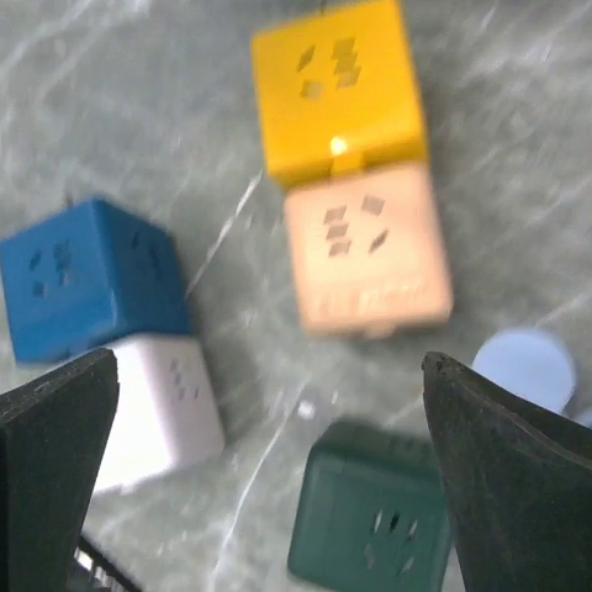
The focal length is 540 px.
Someone sharing the camera's viewpoint is told to glance toward the blue cube plug. With 12 o'clock straight ahead, should they glance nearer 3 o'clock or 9 o'clock? Answer: 9 o'clock
Tapping the blue cube plug on its right side as the camera sees it: will that move the blue cube plug away from the yellow cube near <338, 95>? Answer: yes
If pixel rows were numbered from the bottom of the photo upward, which of the yellow cube near <338, 95> or the blue cube plug would sit on a lower-numbered row? Answer: the blue cube plug
